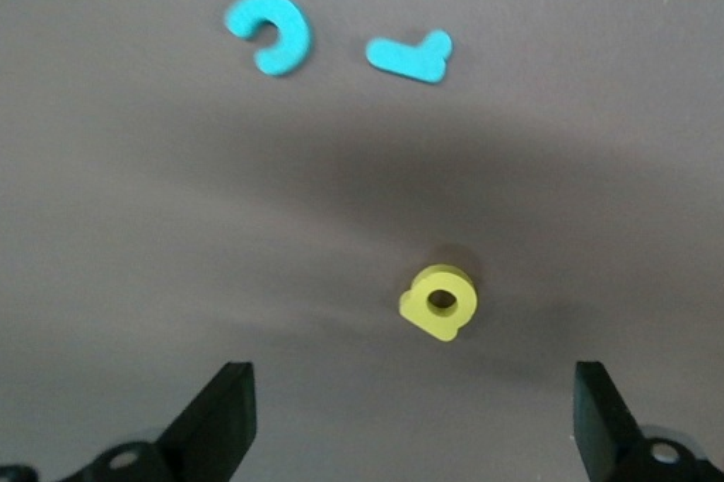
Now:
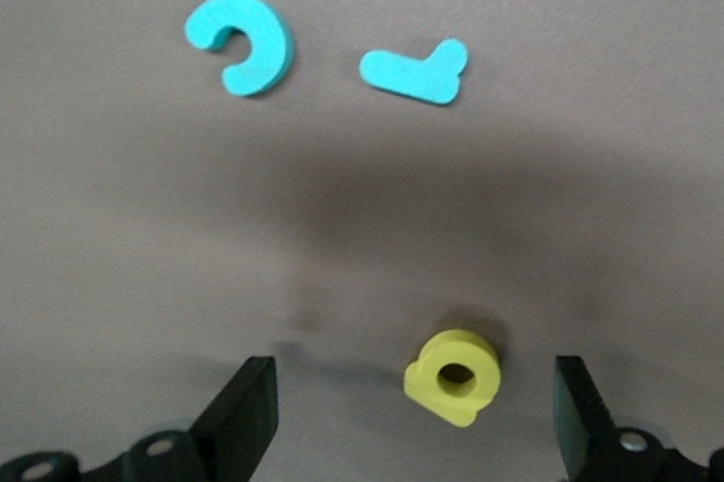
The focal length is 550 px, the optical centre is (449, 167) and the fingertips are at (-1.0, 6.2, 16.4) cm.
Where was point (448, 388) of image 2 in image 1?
[435, 309]
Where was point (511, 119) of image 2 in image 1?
[486, 95]
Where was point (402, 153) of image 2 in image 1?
[398, 121]
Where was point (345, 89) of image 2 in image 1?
[353, 69]
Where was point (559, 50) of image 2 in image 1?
[526, 40]
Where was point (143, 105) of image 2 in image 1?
[188, 82]
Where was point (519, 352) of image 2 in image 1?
[494, 284]
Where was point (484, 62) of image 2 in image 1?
[465, 50]
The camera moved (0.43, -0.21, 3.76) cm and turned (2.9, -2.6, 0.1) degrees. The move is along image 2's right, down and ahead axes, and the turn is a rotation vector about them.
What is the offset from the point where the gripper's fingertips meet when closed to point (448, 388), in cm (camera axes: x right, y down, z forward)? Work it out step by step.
Match in image 1: (435, 309)
Lens distortion: small
Corrected for the turn = (435, 309) rotated by (-2.9, 2.6, -0.1) degrees = (460, 339)
Disparity in y = 339 - 388 = -49 px
Pixels from centre = 339 - 167 = 172 px
Depth = (focal length * move down - pixels from centre * move ahead) / disparity = (550 * (-0.21) - 172 * 3.76) / (-49) = (-115.5 - 646.72) / (-49) = -762.22 / (-49) = 15.6 cm
Right of the camera = (x - centre x) * depth / focal length = (448 - 449) * 15.6 / 550 = 0.0 cm
Down from the camera = (y - centre y) * depth / focal length = (388 - 167) * 15.6 / 550 = 6.3 cm
Offset = (right, down, depth) - fingertips = (0.0, 6.3, 15.6) - (-1.0, 6.2, 16.4) = (1.0, 0.1, -0.8) cm
Is that point where the fingertips would close? yes
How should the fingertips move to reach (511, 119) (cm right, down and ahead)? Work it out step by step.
Match in image 1: (486, 95)
Lens distortion: small
Corrected for the turn = (486, 95) rotated by (-2.9, 2.6, -0.1) degrees = (511, 123)
Disparity in y = 123 - 119 = 4 px, too small to triangulate
Estimated depth: about 14.8 cm
Right of the camera = (x - centre x) * depth / focal length = (511 - 449) * 14.8 / 550 = 1.7 cm
Down from the camera = (y - centre y) * depth / focal length = (119 - 167) * 14.8 / 550 = -1.3 cm
Offset = (right, down, depth) - fingertips = (1.7, -1.3, 14.8) - (-1.0, 6.2, 16.4) = (2.7, -7.5, -1.6) cm
Is that point where the fingertips would close? no
